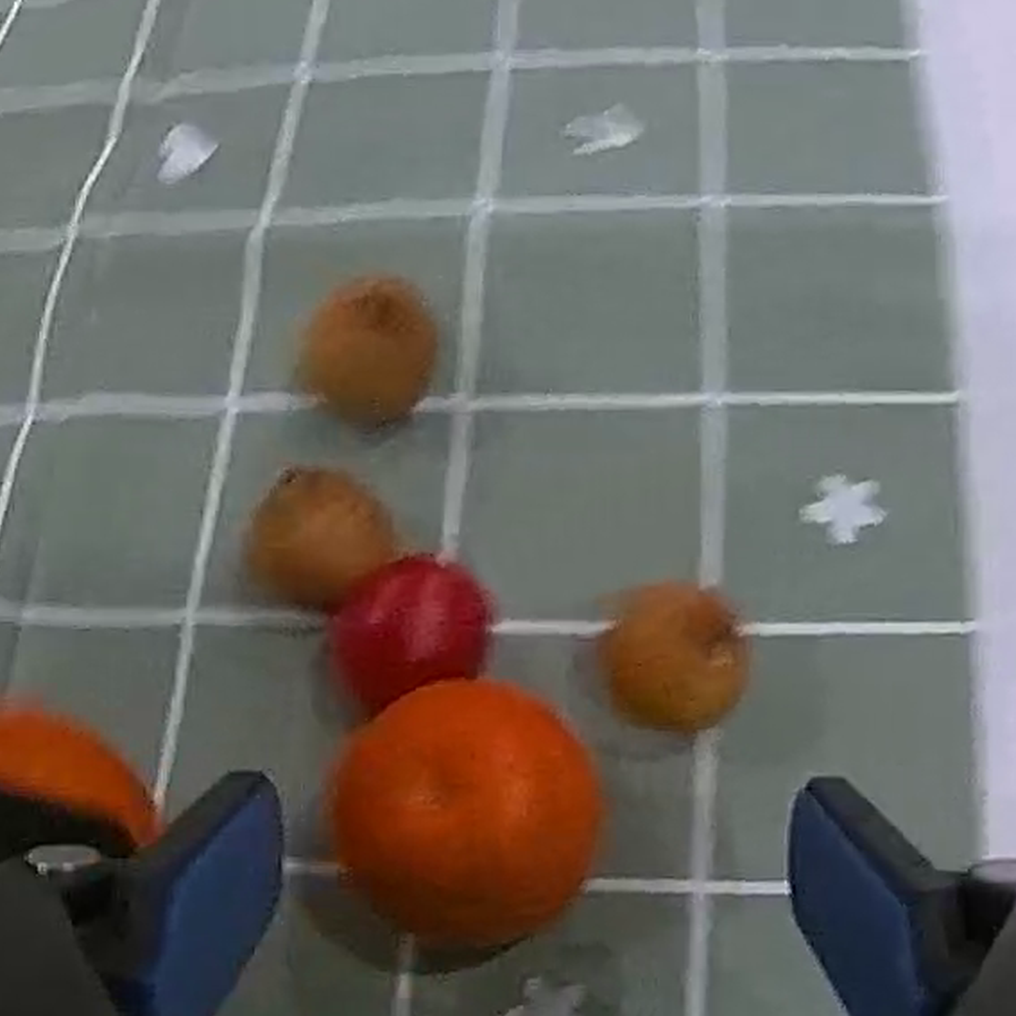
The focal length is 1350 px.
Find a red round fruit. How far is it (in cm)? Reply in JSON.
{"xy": [414, 624], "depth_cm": 22.6}
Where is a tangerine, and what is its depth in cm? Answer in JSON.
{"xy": [464, 801], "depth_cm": 19.7}
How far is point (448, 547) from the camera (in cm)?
25.5
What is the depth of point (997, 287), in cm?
26.4
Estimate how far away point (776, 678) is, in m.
0.236
